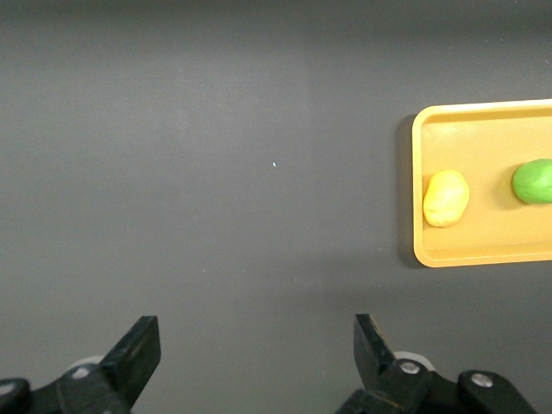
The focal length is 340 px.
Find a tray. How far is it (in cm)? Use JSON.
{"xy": [479, 140], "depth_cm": 55.4}
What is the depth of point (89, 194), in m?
0.56
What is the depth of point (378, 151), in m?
0.56
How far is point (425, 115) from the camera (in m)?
0.53
